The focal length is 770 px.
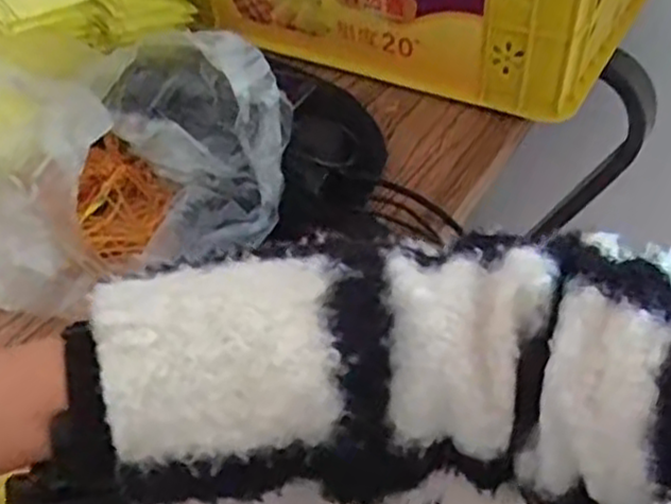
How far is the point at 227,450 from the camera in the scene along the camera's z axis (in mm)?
278

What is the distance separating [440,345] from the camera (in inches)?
11.37

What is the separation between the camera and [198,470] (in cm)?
27.5

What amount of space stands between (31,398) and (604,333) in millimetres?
211

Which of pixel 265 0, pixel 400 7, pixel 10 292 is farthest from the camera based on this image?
pixel 265 0

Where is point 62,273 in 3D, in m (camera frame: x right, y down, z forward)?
(-0.172, 0.014, 0.501)

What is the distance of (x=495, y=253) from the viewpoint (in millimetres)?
320

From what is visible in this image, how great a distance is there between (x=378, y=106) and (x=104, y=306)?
464mm

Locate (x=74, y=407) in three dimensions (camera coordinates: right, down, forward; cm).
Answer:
(-9.0, 5.4, 27.1)

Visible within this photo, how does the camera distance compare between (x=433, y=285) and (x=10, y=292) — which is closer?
(x=433, y=285)

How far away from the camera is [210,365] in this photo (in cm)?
27.9

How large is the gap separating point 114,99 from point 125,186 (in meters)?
0.062

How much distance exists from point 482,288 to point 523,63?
0.404m

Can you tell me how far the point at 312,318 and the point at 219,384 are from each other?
43mm

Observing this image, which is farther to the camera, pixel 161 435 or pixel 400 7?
pixel 400 7

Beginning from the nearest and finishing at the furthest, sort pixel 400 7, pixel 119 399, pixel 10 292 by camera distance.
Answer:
pixel 119 399 < pixel 10 292 < pixel 400 7

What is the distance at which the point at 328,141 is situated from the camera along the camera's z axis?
1.898 feet

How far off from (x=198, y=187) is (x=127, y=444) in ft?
1.028

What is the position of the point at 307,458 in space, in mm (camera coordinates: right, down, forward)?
(-11, 79, 290)

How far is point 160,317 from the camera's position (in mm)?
286

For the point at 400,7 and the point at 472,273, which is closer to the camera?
the point at 472,273

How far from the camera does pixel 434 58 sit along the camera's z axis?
703 millimetres

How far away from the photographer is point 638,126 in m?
0.875
